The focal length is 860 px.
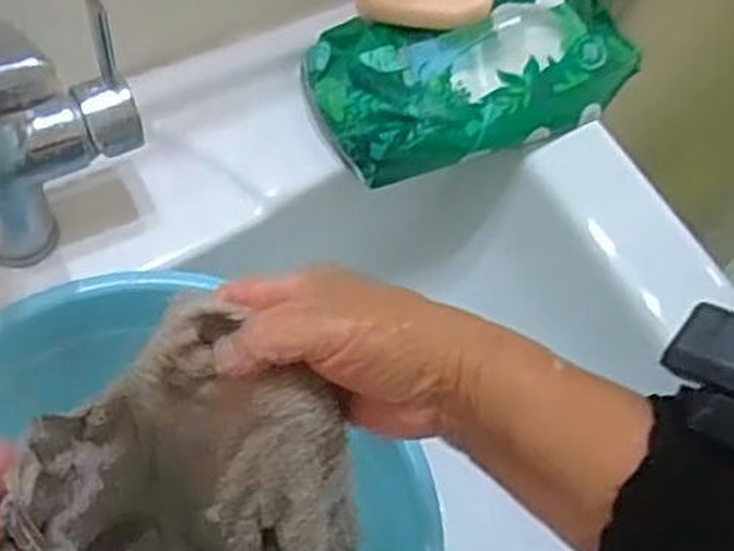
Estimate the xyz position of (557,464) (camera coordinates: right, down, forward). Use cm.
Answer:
(7.4, 7.7, 35.5)

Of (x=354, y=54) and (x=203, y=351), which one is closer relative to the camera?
(x=203, y=351)

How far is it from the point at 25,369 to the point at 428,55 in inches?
13.24

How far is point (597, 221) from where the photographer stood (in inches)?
23.75

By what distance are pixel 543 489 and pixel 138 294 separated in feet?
0.967

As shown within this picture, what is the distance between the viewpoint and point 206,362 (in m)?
0.380

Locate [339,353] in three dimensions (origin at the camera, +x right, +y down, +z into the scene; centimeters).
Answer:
(-1.2, 3.3, 36.1)

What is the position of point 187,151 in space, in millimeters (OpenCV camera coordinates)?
(-124, -83, 592)

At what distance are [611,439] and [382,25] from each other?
1.278ft

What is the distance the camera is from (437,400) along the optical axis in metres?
0.372

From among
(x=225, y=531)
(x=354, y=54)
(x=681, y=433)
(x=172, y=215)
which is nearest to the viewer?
(x=681, y=433)

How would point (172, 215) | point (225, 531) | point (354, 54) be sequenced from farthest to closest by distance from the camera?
point (354, 54) > point (172, 215) > point (225, 531)

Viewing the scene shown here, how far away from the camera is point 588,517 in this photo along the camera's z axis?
355 mm

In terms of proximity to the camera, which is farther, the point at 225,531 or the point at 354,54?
the point at 354,54

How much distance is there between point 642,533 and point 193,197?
349 mm

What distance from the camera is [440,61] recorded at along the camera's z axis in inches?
23.97

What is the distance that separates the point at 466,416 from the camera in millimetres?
370

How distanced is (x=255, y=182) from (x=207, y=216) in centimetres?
6.2

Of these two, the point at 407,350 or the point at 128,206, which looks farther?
the point at 128,206

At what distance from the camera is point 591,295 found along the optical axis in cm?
61.6

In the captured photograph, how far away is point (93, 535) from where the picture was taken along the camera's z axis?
519 millimetres

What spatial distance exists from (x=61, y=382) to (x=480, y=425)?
0.292m

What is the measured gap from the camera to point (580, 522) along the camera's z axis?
35.8cm
